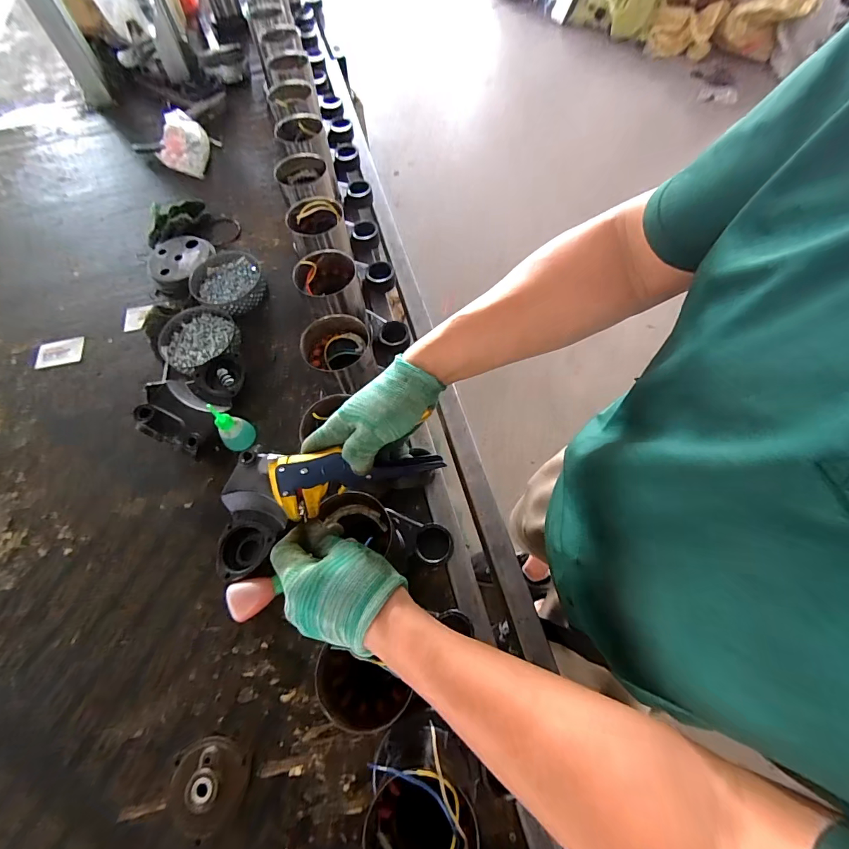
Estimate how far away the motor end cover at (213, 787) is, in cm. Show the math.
Edge pixels: (211, 735), (211, 837)
Actual span: about 11.8 cm
Apparent span = 837 - 735 = 102 px
Focal length: about 410 px
Depth = focal length * actual span / apparent span = 410 * 11.8 / 102 = 47.4 cm
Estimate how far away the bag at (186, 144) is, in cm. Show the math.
Edge pixels: (185, 113), (174, 171)
Actual span: about 14.0 cm
Apparent span = sqrt((185 - 174)^2 + (171 - 113)^2) = 59 px
Depth = focal length * actual span / apparent span = 410 * 14.0 / 59 = 97.3 cm
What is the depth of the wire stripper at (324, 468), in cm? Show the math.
Edge pixels: (270, 488), (444, 465)
Actual span: about 17.8 cm
Apparent span = sqrt((444 - 270)^2 + (488 - 465)^2) = 176 px
Depth = focal length * actual span / apparent span = 410 * 17.8 / 176 = 41.5 cm
